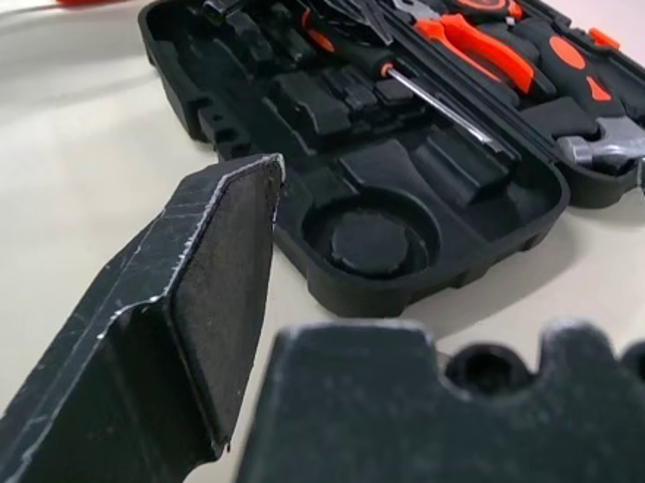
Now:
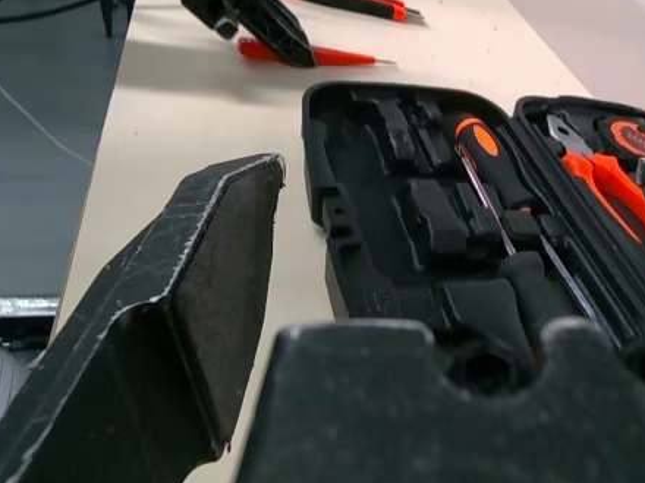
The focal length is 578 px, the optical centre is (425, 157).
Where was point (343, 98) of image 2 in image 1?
[182, 17]
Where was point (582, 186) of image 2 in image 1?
[438, 45]
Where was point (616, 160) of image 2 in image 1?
[462, 17]
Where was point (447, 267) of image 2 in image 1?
[338, 142]
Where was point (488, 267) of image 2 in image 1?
[375, 135]
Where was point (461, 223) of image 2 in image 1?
[338, 102]
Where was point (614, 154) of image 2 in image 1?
[459, 12]
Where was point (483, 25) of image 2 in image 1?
out of view
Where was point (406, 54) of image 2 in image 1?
out of view
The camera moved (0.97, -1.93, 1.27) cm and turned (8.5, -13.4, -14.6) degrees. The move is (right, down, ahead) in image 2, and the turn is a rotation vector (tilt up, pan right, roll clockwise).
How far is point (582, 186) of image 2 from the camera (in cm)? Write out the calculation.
Match in image 1: (438, 45)
Lens distortion: small
Without the rotation = (438, 45) rotated by (-8.5, 13.4, 14.6) degrees = (592, 154)
Disparity in y = 154 - 186 = -32 px
Pixels from centre = 154 - 157 = -3 px
Depth = (focal length * move down - pixels from centre * move ahead) / disparity = (578 * (-1.93) - (-3) * 1.27) / (-32) = (-1115.54 - (-3.81)) / (-32) = -1111.73 / (-32) = 34.7 cm
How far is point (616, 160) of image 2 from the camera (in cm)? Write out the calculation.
Match in image 1: (462, 17)
Lens distortion: small
Without the rotation = (462, 17) rotated by (-8.5, 13.4, 14.6) degrees = (623, 132)
Disparity in y = 132 - 160 = -28 px
Pixels from centre = 132 - 157 = -25 px
Depth = (focal length * move down - pixels from centre * move ahead) / disparity = (578 * (-1.93) - (-25) * 1.27) / (-28) = (-1115.54 - (-31.75)) / (-28) = -1083.79 / (-28) = 38.7 cm
